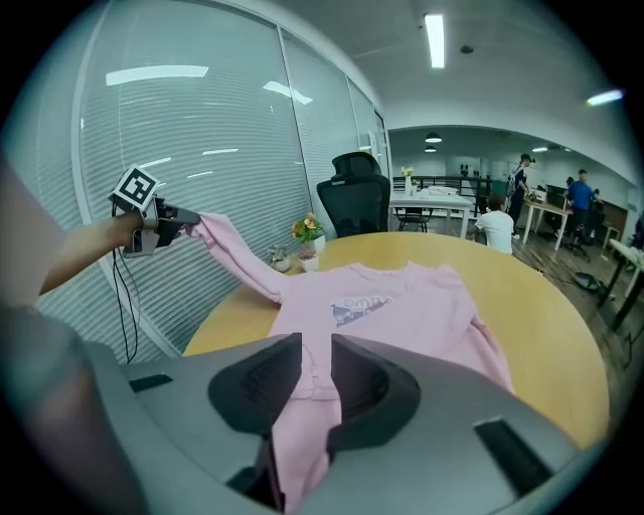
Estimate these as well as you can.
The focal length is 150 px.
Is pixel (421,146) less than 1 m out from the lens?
No.
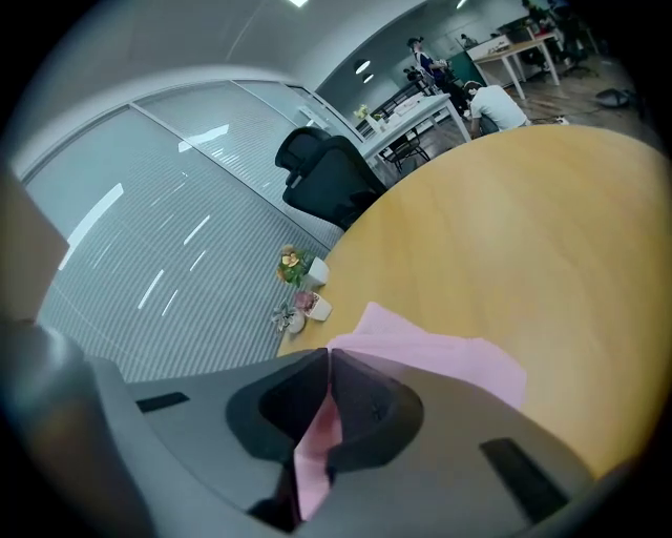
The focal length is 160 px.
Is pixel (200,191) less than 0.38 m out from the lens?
No.
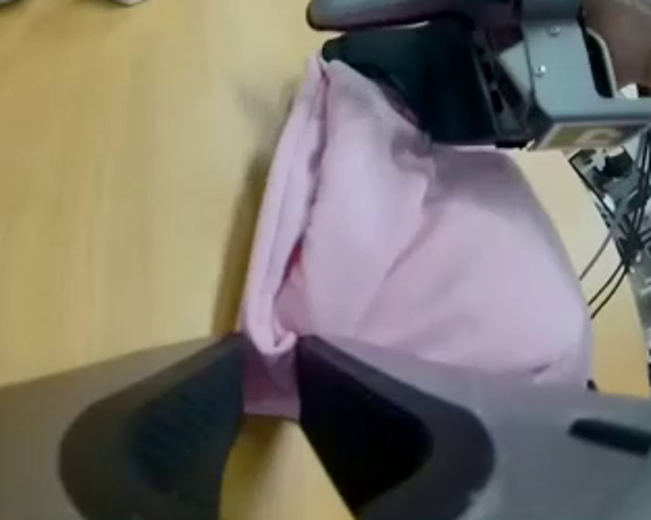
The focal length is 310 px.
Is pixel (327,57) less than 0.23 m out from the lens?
Yes.
